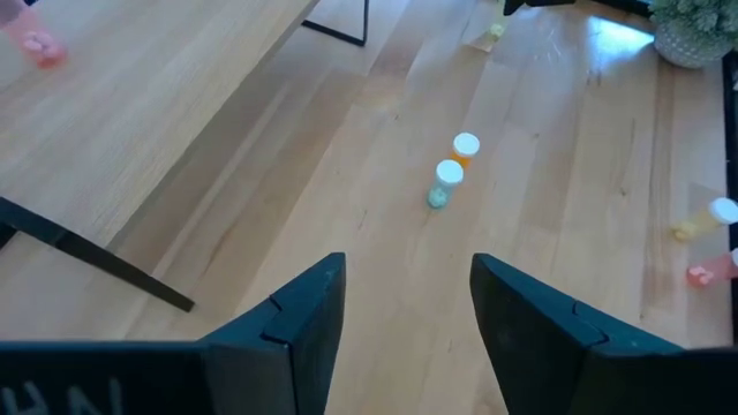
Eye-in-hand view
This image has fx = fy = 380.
Question: Must the gripper travel right to line up horizontally with the pale yellow bottle seen at (718, 214), which stays where it is?
Answer: Yes.

Question: To place the whitish cap seen at (450, 171) at the pale yellow bottle seen at (718, 214), which direction across the image would it travel, left or right?
Answer: Right.

